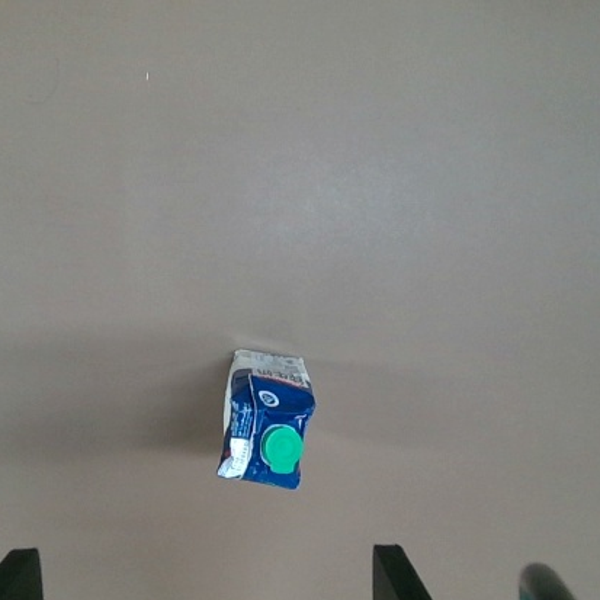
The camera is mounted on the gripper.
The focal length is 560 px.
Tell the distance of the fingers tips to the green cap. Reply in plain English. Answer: Looks like 10.4 inches.
